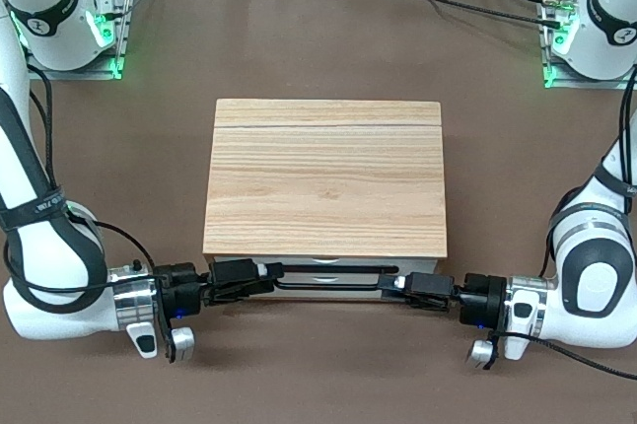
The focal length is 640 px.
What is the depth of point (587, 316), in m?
0.843
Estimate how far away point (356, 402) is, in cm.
106.1
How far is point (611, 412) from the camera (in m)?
1.050
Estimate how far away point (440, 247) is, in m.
0.913
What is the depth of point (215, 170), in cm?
95.5
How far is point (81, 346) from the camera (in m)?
1.090
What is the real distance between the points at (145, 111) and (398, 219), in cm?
60.1
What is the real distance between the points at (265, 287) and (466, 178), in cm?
46.3
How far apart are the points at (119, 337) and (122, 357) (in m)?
0.035
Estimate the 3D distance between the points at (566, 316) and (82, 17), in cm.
101.0
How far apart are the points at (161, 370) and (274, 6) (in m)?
0.771
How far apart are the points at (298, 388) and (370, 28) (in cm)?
74.1
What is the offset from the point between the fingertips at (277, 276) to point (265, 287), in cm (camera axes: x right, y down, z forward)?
-2.0, 1.6, 2.6
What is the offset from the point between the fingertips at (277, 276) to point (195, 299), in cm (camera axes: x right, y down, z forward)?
-10.6, 3.3, -7.1
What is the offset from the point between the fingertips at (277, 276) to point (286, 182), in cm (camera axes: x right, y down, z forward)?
1.3, -13.8, 0.2
